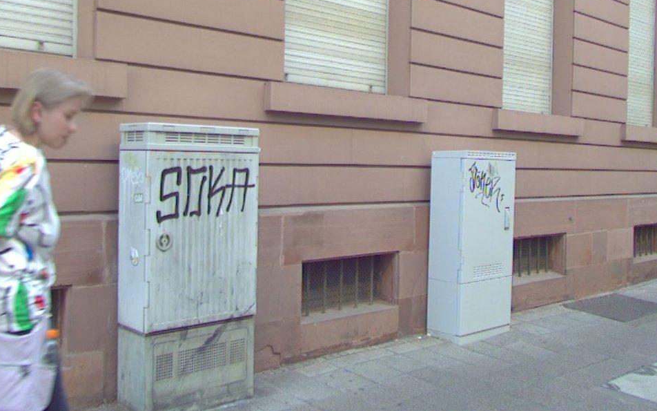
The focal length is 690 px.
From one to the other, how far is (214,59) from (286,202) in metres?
1.06

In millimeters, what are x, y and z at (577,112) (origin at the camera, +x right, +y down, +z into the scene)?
(2583, -940, 7369)

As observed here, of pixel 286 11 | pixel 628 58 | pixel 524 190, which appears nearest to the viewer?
pixel 286 11

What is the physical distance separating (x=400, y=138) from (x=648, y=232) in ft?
17.1

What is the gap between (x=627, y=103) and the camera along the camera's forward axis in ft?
27.2

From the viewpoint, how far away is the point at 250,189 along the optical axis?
4411mm

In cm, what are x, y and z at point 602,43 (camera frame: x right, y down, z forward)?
(299, -172, 774)

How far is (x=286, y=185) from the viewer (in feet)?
15.3

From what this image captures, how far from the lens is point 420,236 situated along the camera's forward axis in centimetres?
566

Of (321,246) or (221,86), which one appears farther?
(321,246)

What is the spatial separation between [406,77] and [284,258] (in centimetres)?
189

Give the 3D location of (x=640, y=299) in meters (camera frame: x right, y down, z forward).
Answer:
(3.27, 0.95, 7.59)

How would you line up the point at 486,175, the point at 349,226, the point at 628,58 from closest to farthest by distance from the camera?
the point at 349,226 → the point at 486,175 → the point at 628,58

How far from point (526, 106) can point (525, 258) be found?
4.92 feet

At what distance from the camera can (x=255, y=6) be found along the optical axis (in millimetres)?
4384

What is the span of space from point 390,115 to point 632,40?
442 centimetres

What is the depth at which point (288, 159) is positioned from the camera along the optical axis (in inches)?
183

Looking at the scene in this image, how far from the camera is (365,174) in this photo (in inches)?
205

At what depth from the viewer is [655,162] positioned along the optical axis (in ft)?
29.1

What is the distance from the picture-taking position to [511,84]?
22.9 ft

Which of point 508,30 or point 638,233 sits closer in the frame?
point 508,30

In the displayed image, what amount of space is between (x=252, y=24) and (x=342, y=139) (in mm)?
1103

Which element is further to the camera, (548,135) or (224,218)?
(548,135)
